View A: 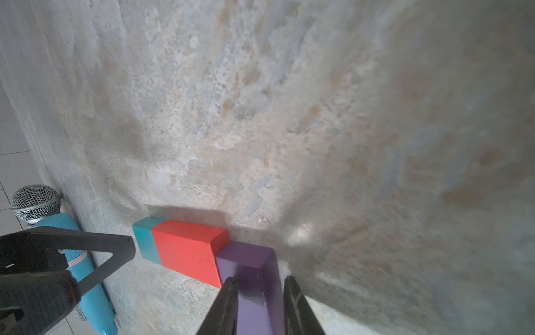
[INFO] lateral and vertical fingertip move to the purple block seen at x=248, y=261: 6 millimetres left, then 10 millimetres up
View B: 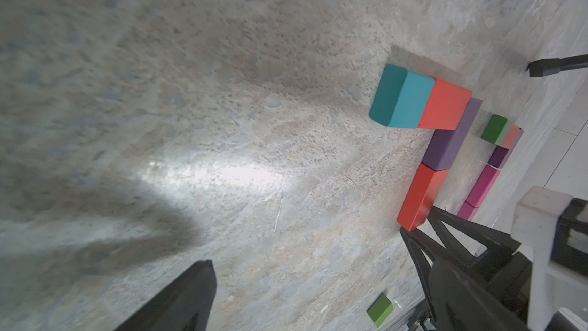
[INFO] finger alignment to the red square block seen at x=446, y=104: 80 millimetres right, then 37 millimetres up
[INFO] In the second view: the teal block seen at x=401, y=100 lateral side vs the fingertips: Right
